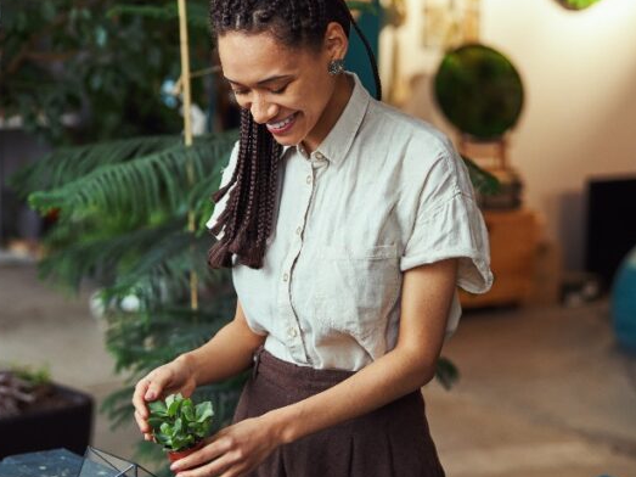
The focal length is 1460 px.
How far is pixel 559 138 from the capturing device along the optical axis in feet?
28.3

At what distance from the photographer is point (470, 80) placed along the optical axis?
780 cm

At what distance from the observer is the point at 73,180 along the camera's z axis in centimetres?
340

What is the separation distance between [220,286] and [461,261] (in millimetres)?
1486

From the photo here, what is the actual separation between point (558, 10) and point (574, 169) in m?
0.96

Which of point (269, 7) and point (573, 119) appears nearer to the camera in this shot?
point (269, 7)

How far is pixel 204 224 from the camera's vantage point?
10.2 feet

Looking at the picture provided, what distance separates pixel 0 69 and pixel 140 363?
4.24 feet

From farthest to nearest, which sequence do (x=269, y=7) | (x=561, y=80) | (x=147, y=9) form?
(x=561, y=80)
(x=147, y=9)
(x=269, y=7)

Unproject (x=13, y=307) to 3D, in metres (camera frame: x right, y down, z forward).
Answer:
(-1.67, 0.38, 7.97)

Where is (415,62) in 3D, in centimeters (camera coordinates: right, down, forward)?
(52, -93, 776)

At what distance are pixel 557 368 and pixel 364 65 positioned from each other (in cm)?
436

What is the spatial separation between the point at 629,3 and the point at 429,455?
22.8 ft

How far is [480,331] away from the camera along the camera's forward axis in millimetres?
7502

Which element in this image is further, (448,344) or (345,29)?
(448,344)

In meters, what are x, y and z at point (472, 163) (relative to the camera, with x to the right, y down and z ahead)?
(0.37, -0.18, 3.52)

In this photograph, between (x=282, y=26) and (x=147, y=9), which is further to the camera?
(x=147, y=9)

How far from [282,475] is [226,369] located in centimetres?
19

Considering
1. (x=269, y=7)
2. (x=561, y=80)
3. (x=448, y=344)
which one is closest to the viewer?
(x=269, y=7)

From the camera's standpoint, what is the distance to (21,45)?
416 cm

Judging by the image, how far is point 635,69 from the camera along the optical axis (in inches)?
354

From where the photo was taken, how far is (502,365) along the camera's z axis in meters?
6.79

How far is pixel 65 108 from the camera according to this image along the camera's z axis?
13.8 feet
